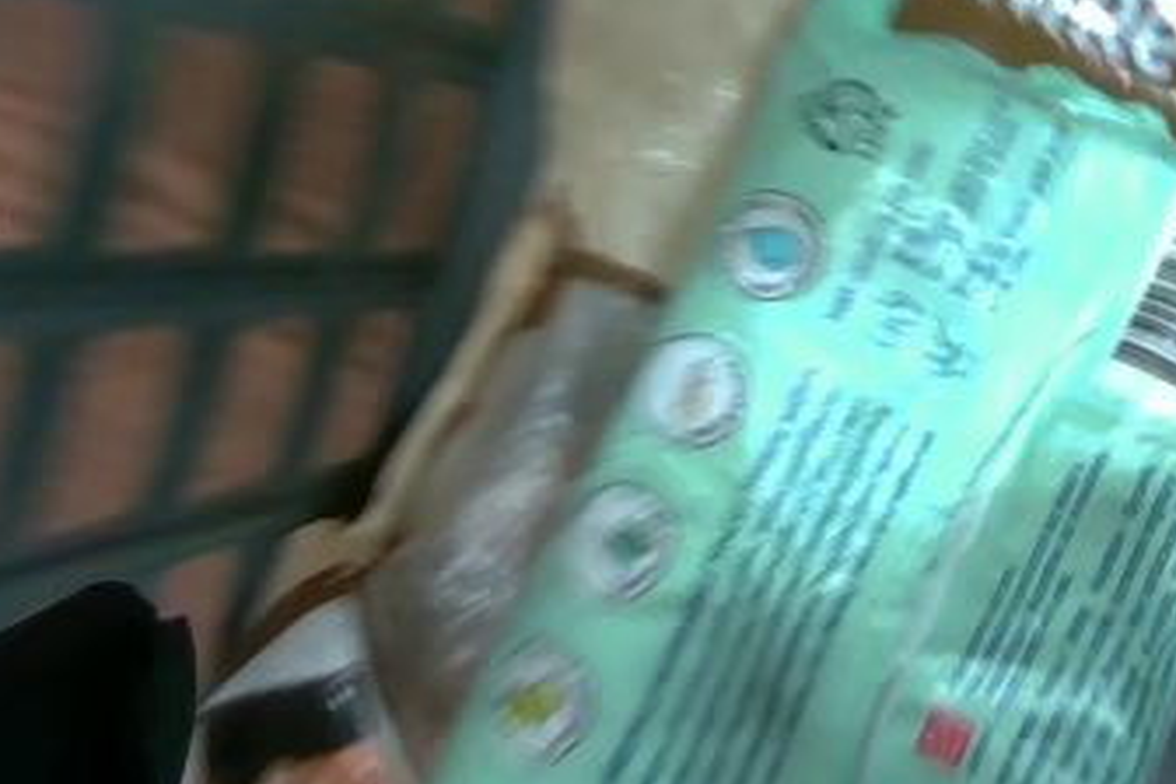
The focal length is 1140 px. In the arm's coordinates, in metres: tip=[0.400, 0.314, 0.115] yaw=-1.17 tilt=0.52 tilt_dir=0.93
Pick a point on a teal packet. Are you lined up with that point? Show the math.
Teal packet: at (841, 666)
Spot straight below the gripper: (798, 545)
Offset right in the image: about 0.005 m
Offset up in the image: about -0.013 m
Image right, in the arm's axes = (cos(yaw), sin(yaw)) = (cos(-1.17), sin(-1.17)) = (0.390, -0.921)
Image up, in the arm's axes = (-sin(yaw), cos(yaw)) = (0.921, 0.390)
Move = offset right * image right + offset up * image up = 0.005 * (0.390, -0.921) + (-0.013) * (0.921, 0.390) = (-0.010, -0.010) m
Goal = tip + move = (0.400, 0.314) + (-0.010, -0.010) = (0.390, 0.304) m
Distance to move = sqrt((-0.010)^2 + (-0.010)^2) = 0.014 m
Lined up (within 0.02 m)? 0.014 < 0.02, so yes
